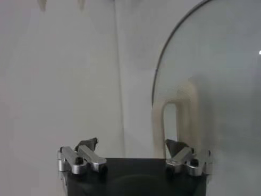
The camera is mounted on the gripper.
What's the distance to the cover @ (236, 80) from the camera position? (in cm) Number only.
18.4
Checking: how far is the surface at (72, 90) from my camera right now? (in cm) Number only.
51.8
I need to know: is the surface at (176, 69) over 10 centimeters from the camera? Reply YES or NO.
YES
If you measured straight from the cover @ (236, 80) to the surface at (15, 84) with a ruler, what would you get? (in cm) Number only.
52.1
